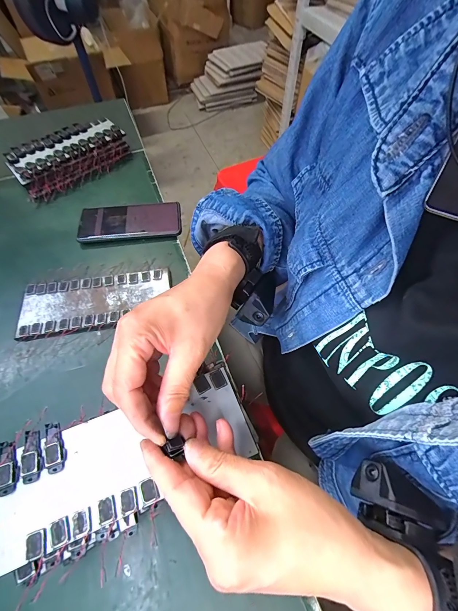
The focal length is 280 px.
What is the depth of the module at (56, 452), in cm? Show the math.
Opposite edges: (53, 423), (55, 473)
Physical size across the line of sight ~ 4.2 cm
Apparent size = sqrt((55 - 53)**2 + (473 - 423)**2) = 50 px
Distance from the camera = focal length * physical size / apparent size = 280 * 4.2 / 50 = 23.5 cm
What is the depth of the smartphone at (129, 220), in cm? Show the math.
Opposite edges: (78, 227), (181, 219)
Physical size across the line of sight ~ 17.2 cm
Apparent size = sqrt((181 - 78)**2 + (227 - 219)**2) = 103 px
Distance from the camera = focal length * physical size / apparent size = 280 * 17.2 / 103 = 46.8 cm
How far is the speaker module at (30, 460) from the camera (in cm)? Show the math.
Opposite edges: (30, 431), (30, 483)
Physical size across the line of sight ~ 4.3 cm
Apparent size = 483 - 431 = 52 px
Distance from the camera = focal length * physical size / apparent size = 280 * 4.3 / 52 = 23.2 cm
